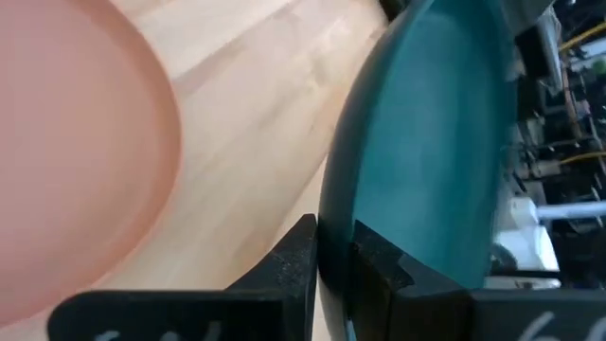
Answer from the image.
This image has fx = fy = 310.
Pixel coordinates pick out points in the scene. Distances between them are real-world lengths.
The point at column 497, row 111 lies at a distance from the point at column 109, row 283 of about 24.9 cm.
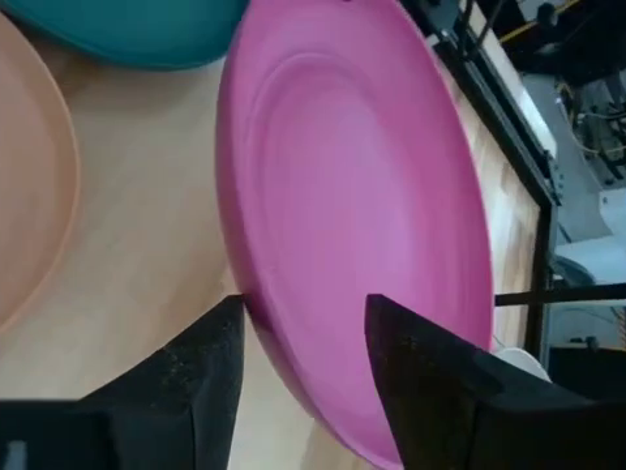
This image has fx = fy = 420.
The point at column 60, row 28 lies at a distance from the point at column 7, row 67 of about 3.5 cm.
